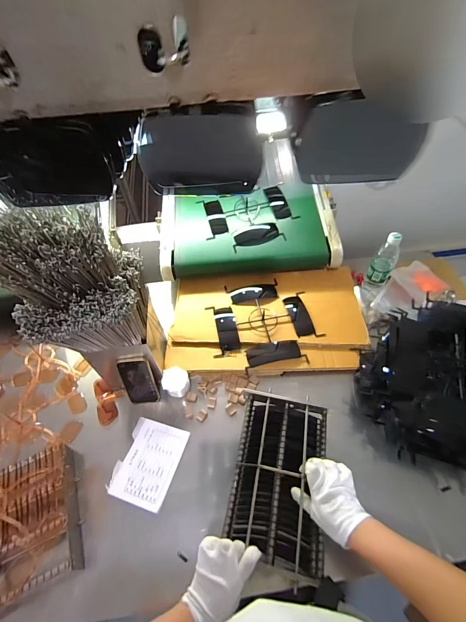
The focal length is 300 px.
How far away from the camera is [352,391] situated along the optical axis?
33.19 inches

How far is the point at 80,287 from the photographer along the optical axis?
56.9 cm

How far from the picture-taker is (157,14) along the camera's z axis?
0.312 ft

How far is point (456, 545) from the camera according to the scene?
62.5cm

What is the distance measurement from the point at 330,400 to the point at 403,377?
22.9 centimetres

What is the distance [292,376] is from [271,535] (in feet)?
1.234

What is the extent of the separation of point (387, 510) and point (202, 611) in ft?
1.676

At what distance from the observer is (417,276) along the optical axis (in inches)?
39.41

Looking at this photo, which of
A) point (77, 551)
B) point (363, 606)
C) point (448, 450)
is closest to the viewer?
point (77, 551)

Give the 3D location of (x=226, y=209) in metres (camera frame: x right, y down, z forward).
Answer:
(-0.021, -0.356, 1.042)

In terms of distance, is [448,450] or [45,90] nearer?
[45,90]

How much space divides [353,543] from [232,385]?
41.5 centimetres

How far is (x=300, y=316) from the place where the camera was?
3.351 feet

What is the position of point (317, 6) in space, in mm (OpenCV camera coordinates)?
(27, -97, 94)

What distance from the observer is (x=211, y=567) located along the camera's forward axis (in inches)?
19.09

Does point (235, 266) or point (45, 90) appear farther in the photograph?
point (235, 266)

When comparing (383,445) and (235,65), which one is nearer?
(235,65)

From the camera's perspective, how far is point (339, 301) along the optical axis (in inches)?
37.34

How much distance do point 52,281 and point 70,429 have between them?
0.420 m

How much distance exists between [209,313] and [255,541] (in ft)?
1.888

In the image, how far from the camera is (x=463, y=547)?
615 millimetres

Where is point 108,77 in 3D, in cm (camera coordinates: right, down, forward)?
(-4.6, -8.6, 10.8)

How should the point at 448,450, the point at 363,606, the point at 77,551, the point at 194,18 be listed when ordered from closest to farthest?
the point at 194,18
the point at 77,551
the point at 448,450
the point at 363,606
